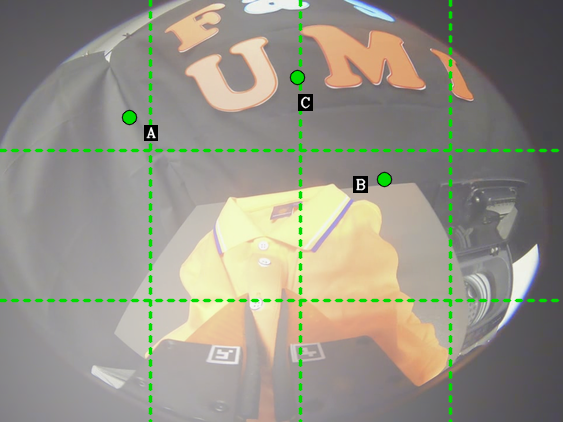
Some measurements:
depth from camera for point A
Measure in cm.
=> 45.5 centimeters
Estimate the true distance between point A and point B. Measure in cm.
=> 106.0 centimeters
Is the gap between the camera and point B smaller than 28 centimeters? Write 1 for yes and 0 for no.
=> 0
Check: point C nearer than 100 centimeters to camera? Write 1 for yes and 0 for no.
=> 1
